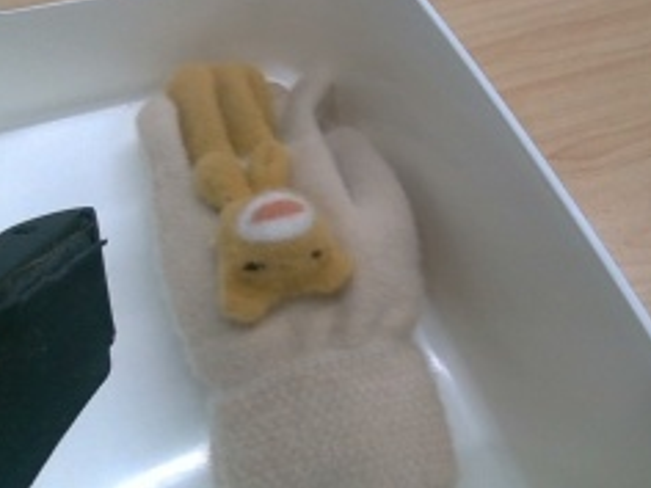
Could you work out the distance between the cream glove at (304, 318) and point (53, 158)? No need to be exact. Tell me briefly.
That's roughly 149 millimeters.
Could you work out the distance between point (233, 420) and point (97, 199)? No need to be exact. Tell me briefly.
That's roughly 127 millimeters.
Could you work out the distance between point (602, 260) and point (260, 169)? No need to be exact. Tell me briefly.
That's roughly 116 millimeters.
